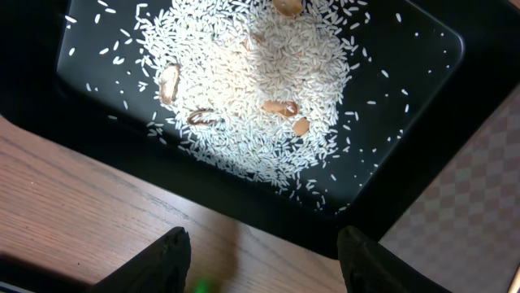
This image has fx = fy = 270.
- shift to point the jaws at the black tray at pixel [45, 105]: 14.7cm to the left, 1.9cm up.
- TCP advance needed to reach the black tray at pixel [45, 105]: 10.1cm.
